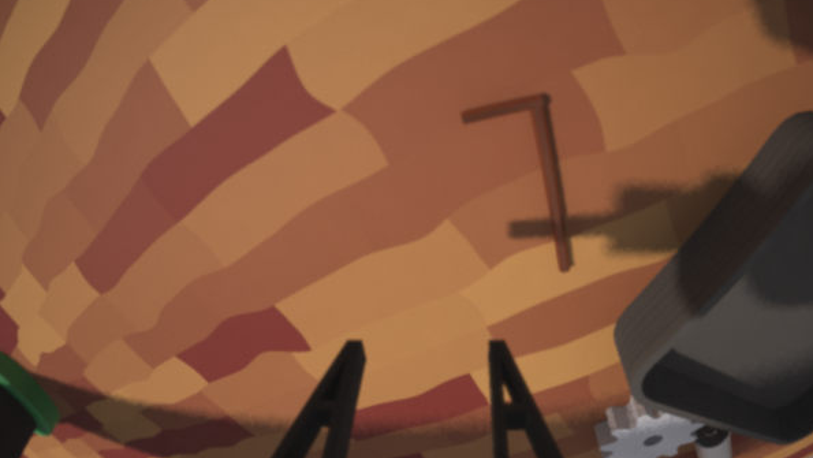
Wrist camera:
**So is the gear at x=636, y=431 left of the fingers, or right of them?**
right

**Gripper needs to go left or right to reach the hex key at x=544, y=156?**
right

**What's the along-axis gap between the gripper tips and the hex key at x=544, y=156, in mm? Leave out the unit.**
45

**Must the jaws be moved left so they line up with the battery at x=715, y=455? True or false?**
false

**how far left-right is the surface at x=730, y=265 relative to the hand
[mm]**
88 right

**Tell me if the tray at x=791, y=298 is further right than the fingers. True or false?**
true

